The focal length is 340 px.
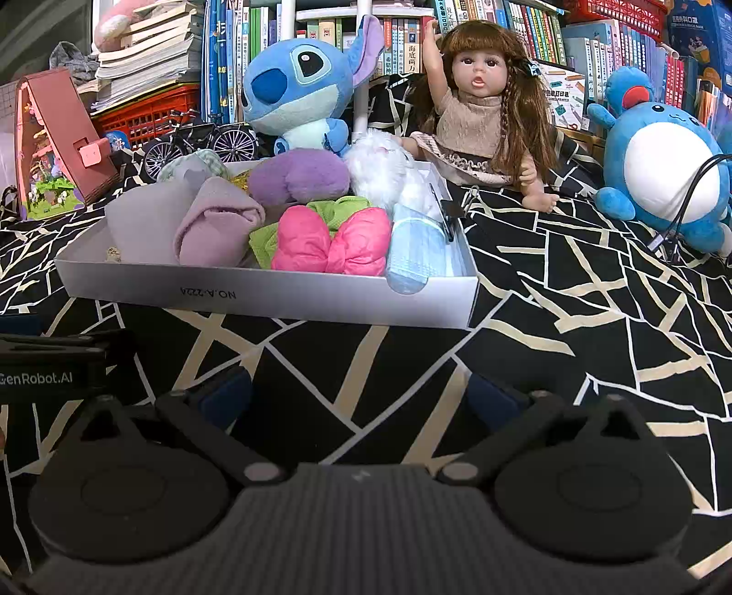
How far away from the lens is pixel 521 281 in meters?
0.23

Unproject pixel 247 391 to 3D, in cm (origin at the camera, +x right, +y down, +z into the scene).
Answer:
(-4.8, 4.1, 13.2)

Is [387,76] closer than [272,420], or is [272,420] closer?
[272,420]

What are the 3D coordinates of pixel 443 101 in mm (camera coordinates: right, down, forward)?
(102, -242, 375)

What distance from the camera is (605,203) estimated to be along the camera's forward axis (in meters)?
0.35

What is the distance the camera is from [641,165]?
0.29m

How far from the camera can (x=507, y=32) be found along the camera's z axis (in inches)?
11.24

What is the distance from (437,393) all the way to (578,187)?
15.96 inches

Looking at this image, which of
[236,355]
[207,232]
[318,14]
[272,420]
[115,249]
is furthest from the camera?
[318,14]

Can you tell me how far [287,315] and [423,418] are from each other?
95 mm

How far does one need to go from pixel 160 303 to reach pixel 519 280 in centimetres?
24.8

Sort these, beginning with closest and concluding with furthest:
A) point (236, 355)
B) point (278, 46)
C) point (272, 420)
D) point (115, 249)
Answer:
point (272, 420) < point (236, 355) < point (115, 249) < point (278, 46)

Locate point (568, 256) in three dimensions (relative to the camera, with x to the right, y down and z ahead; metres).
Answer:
(0.181, -0.032, 0.260)

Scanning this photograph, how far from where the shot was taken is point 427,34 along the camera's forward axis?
32.6cm

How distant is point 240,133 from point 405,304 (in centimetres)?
41.0

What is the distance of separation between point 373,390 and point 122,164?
0.57 metres

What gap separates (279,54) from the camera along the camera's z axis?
31.2cm

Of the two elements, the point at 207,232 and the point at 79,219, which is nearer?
the point at 207,232

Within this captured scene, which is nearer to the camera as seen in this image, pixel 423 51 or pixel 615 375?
pixel 615 375

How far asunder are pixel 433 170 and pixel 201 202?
0.774 ft

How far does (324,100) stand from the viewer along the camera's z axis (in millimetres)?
342

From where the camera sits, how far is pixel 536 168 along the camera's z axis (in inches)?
13.74

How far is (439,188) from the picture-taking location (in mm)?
301
